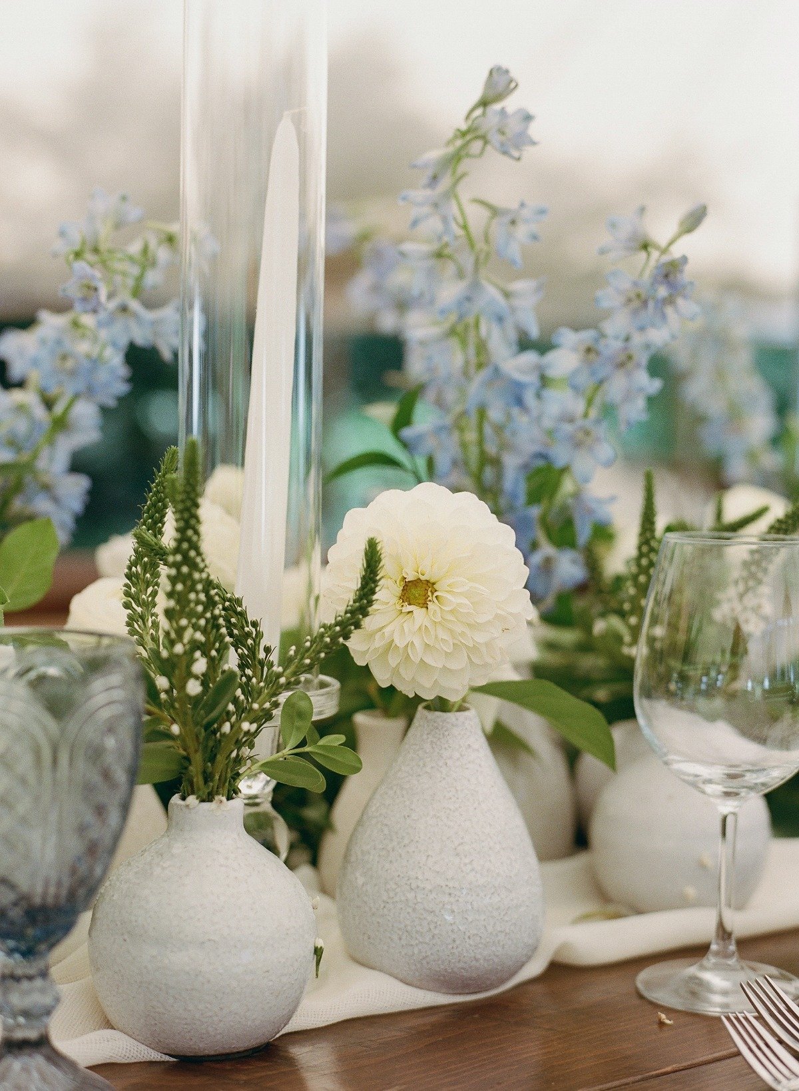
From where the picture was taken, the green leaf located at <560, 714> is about 88.4 cm away.
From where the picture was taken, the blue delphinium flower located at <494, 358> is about 97.4 cm away.
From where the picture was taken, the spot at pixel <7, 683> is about 64.9 cm away.
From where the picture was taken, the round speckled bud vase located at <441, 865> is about 80.6 cm away.
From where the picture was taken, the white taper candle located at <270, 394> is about 81.8 cm away.
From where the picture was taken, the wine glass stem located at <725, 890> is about 84.2 cm away.
